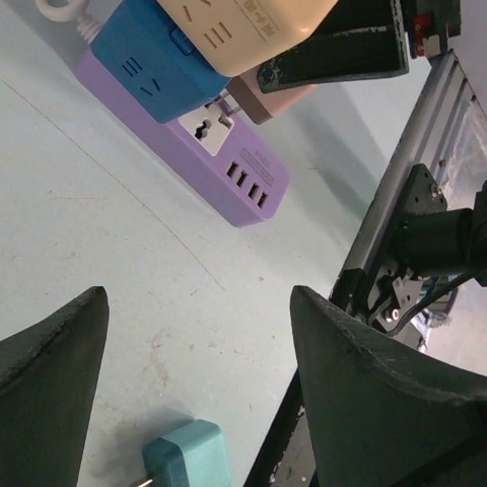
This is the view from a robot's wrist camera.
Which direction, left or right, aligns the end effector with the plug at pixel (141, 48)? left
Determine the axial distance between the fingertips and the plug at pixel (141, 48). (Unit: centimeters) 12.5 centimeters
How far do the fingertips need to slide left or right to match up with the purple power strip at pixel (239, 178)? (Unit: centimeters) 2.6 centimeters right
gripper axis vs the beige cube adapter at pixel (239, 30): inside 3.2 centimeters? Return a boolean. false
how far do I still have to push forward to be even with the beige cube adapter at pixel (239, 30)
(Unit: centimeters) 10.2 centimeters
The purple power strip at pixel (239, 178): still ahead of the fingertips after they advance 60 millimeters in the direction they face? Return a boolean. true
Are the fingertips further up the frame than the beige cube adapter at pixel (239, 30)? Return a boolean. false
